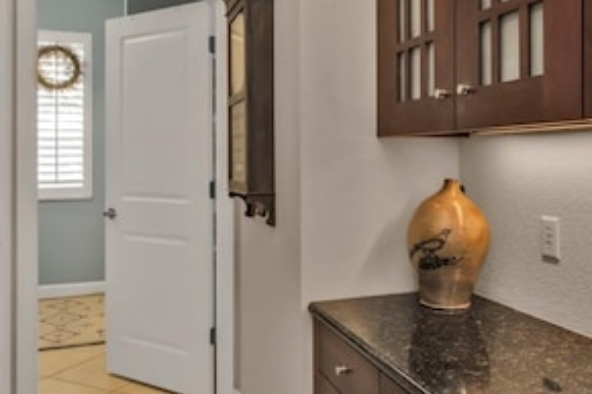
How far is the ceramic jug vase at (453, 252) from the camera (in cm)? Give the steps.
Endpoints: (458, 181), (425, 307)
Actual size ≈ 38.9 cm
Size in the image = √((458 - 425)² + (307 - 181)²) = 130 px
Focal length ≈ 610 px
Distance from the camera = focal length × actual size / size in the image = 610 × 38.9 / 130 = 182.5 cm
